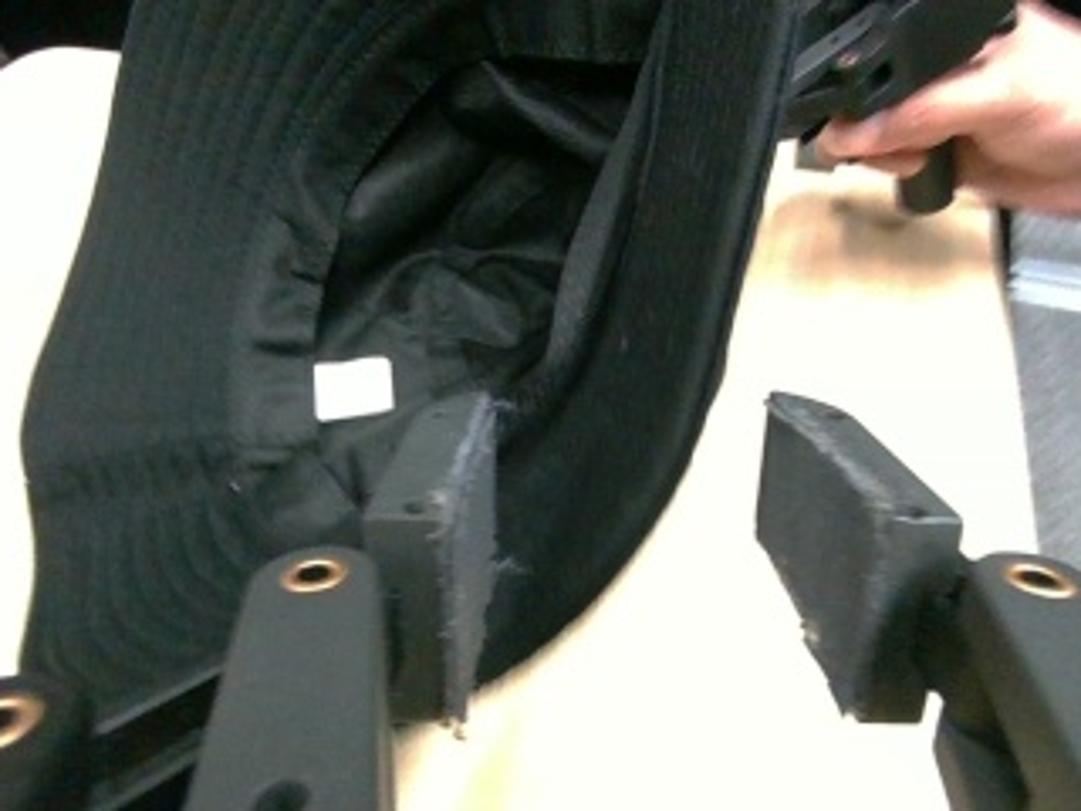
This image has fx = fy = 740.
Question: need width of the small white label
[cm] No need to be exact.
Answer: approximately 3 centimetres

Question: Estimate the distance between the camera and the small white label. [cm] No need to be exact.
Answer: approximately 29 centimetres

